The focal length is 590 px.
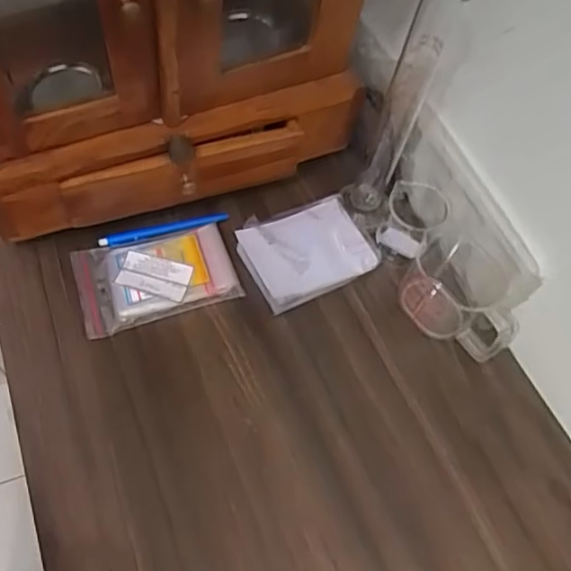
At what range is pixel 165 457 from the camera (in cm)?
50.9

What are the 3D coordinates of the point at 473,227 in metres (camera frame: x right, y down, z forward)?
(0.158, -0.052, 0.568)

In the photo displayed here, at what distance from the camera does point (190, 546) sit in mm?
479

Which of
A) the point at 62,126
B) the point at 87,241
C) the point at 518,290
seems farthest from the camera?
the point at 87,241

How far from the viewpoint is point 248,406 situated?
1.775ft

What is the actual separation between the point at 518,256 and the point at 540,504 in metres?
0.200

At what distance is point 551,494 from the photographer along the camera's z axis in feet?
1.762

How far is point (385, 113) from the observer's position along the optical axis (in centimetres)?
56.4

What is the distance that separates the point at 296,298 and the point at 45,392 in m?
0.249

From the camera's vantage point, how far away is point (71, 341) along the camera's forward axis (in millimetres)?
538

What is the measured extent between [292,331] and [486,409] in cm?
17.8

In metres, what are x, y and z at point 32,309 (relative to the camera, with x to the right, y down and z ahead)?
(-0.250, 0.024, 0.545)

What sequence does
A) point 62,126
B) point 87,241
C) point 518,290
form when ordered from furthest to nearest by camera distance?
point 87,241, point 518,290, point 62,126

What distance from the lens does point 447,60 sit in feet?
1.743

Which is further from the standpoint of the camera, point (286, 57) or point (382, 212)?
point (382, 212)

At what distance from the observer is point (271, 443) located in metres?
0.528

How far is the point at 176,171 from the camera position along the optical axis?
55.2 centimetres

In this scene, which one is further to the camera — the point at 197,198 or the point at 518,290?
the point at 197,198

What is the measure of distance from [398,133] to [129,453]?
1.234 ft

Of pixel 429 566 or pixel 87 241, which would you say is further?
pixel 87 241

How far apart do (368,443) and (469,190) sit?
23.9 cm

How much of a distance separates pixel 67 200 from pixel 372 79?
0.318m

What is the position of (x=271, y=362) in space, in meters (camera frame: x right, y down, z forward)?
(-0.019, 0.073, 0.567)
